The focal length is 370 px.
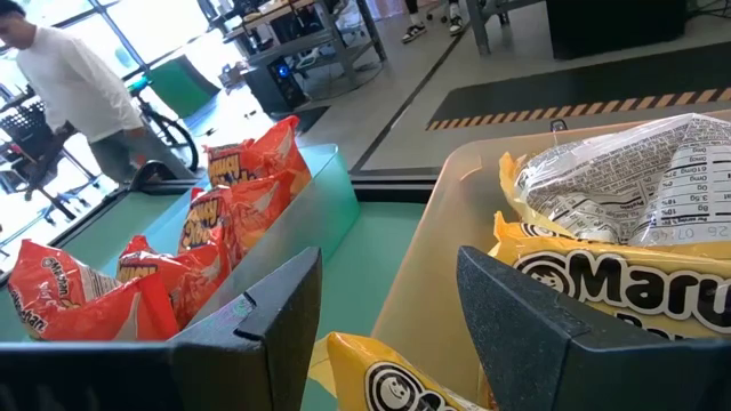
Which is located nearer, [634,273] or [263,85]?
[634,273]

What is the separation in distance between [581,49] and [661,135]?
102.53 inches

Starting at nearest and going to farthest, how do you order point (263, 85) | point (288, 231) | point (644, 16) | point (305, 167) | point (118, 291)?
point (118, 291), point (288, 231), point (305, 167), point (644, 16), point (263, 85)

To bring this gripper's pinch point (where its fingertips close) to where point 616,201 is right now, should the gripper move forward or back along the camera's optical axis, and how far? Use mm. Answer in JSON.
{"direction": "forward", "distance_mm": 48}

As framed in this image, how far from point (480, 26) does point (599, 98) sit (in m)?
1.34

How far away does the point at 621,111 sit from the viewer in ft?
5.52

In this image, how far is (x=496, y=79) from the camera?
8.012 ft

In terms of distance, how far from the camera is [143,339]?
0.677ft

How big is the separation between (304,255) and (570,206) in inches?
5.06

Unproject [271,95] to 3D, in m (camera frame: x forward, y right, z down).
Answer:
(3.744, -0.933, -1.115)

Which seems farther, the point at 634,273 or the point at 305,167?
the point at 305,167

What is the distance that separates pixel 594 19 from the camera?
214.2 cm

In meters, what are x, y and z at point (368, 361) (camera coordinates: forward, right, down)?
(0.094, 0.001, 0.039)

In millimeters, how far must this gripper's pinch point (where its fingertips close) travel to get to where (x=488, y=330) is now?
31

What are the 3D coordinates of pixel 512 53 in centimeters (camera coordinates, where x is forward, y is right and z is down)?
(265.0, 106.8, -109.6)

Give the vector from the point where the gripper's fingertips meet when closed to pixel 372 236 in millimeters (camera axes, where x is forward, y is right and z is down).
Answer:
(211, -3, 8)

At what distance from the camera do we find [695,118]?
0.15 m

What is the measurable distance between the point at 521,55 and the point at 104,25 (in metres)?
4.42

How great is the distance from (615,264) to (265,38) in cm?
448.6

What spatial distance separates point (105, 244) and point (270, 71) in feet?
11.06

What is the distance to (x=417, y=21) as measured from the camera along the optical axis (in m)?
4.09

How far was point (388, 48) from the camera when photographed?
3.96m

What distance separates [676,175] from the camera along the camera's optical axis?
0.481ft

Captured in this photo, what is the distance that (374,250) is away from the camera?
0.31 meters

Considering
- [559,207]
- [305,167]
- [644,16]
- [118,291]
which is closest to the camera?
[559,207]

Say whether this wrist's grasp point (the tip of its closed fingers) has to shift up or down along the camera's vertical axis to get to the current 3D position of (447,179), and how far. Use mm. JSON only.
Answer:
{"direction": "up", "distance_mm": 34}

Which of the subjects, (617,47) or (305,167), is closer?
(305,167)
